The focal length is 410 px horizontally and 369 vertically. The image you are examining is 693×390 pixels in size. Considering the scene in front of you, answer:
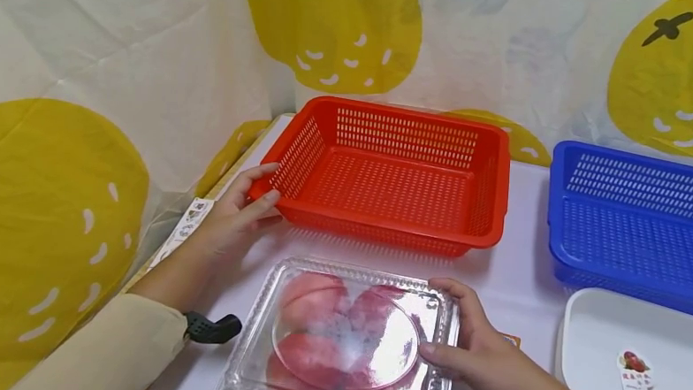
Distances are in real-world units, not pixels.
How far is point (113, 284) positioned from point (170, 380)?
164mm

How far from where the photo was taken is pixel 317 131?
73.4 cm

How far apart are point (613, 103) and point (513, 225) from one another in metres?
0.26

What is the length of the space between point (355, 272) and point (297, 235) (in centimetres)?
20.4

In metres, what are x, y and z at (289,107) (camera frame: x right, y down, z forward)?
(-0.116, -0.201, 0.859)

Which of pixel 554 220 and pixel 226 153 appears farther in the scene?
pixel 226 153

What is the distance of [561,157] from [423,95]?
0.26m

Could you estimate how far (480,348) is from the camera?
1.357ft

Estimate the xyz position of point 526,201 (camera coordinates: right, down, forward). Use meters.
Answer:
(0.304, 0.015, 0.675)

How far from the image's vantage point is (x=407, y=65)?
664 millimetres

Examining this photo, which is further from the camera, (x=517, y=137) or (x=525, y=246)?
(x=517, y=137)

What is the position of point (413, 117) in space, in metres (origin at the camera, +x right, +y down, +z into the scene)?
(0.116, -0.149, 0.707)

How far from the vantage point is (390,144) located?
0.76 m

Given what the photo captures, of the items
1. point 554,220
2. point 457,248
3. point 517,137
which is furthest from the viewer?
point 517,137

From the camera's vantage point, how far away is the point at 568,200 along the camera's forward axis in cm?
66.3

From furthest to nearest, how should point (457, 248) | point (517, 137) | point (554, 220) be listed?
point (517, 137), point (457, 248), point (554, 220)

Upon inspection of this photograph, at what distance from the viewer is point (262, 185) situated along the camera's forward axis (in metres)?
0.61

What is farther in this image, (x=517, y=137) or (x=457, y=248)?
(x=517, y=137)

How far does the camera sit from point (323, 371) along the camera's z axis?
455 millimetres

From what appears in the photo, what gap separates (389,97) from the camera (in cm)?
73.0

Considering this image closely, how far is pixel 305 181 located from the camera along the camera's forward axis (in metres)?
0.71

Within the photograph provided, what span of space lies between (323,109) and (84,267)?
1.333 feet

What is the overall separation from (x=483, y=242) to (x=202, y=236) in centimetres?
33.9
